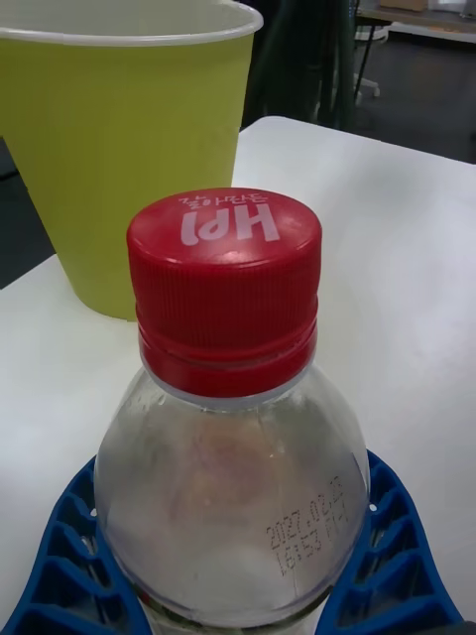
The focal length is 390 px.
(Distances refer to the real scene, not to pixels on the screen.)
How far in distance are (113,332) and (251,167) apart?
0.39m

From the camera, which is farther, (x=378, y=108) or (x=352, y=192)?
(x=378, y=108)

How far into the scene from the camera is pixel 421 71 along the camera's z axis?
4.04 meters

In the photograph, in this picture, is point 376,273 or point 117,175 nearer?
point 117,175

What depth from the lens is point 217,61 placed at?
0.23 metres

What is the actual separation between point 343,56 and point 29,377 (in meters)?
1.27

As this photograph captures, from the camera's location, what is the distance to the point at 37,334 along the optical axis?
14.00 inches

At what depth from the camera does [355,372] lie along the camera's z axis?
13.51 inches

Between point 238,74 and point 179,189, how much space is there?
3.37 inches

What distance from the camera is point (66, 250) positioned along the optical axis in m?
0.33

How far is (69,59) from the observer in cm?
19.8

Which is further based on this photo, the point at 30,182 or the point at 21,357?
the point at 21,357

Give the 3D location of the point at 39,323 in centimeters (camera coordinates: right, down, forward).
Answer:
(-18.6, 0.4, 36.5)

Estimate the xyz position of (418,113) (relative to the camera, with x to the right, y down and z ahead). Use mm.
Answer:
(1491, -1685, 3157)

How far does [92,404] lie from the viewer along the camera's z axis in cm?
30.9

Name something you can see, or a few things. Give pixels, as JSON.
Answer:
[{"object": "red cap", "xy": [227, 274]}]

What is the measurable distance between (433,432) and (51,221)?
347 millimetres

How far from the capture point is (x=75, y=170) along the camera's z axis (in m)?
0.26
